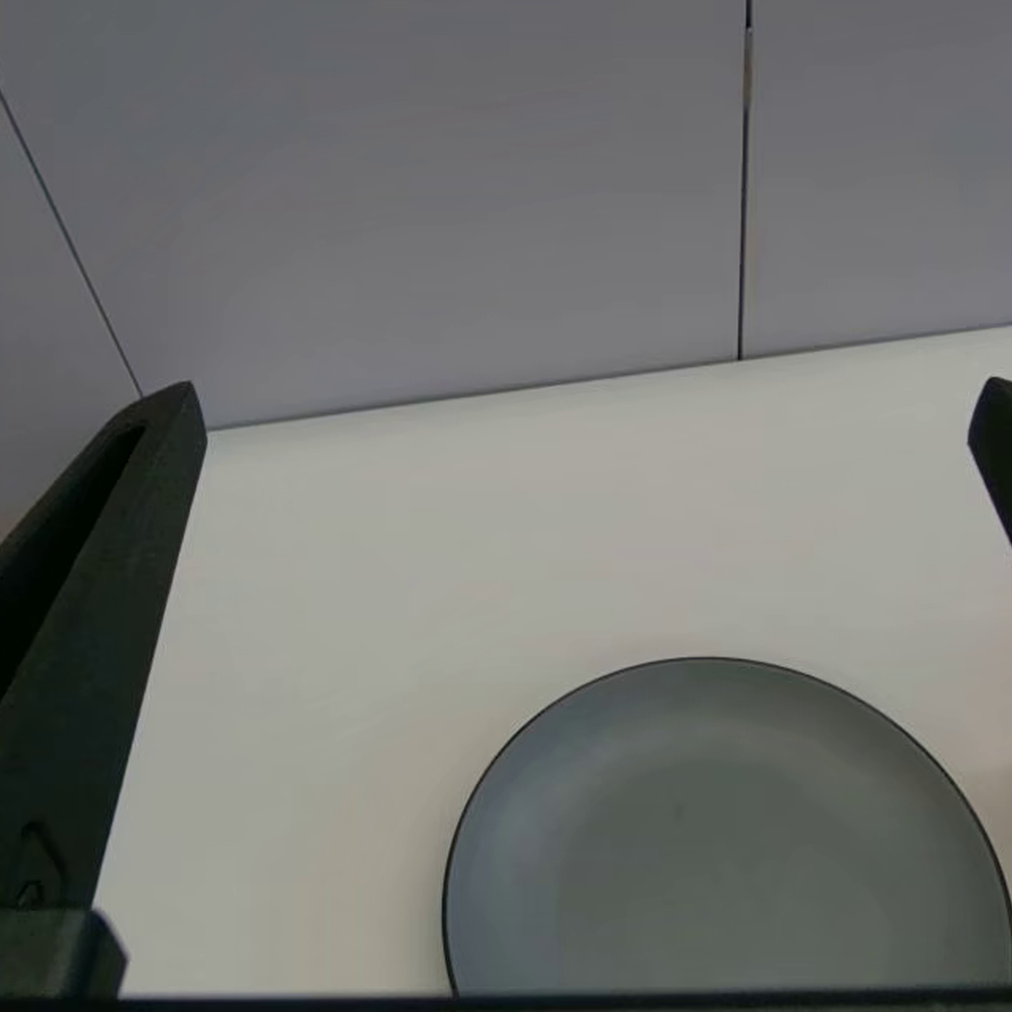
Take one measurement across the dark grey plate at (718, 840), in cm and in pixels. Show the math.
Physical span ≈ 21.7 cm
Edges: (458, 828), (977, 820)
Span in the image = sqrt((977 - 458)^2 + (828 - 820)^2) = 519 px
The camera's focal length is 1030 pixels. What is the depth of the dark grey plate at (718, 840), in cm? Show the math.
Distance from the camera = focal length * physical span / span in the image = 1030 * 21.7 / 519 = 43.1 cm
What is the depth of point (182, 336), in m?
0.652
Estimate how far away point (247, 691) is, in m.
0.541
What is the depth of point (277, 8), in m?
0.516
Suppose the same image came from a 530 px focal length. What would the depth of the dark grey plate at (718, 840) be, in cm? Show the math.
Distance from the camera = focal length * physical span / span in the image = 530 * 21.7 / 519 = 22.2 cm
